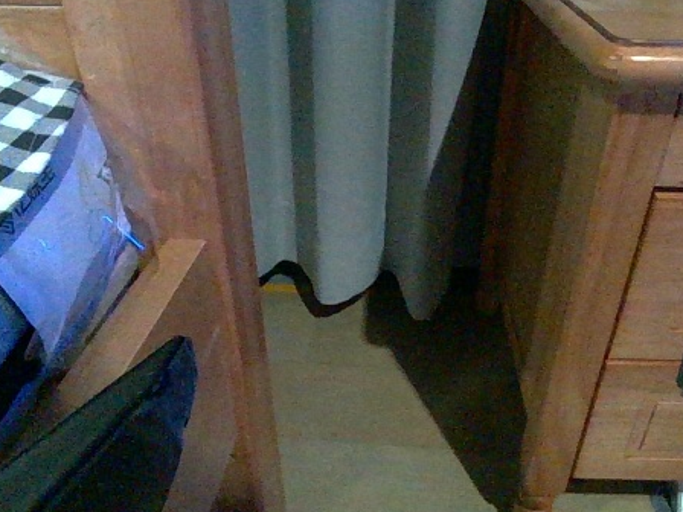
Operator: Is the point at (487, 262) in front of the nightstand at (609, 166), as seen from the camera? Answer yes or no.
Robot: No.
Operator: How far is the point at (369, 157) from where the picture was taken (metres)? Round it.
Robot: 0.76 metres or so.
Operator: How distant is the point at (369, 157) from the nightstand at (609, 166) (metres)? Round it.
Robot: Approximately 0.43 metres.
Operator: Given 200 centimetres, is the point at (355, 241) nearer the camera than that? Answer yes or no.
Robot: Yes.
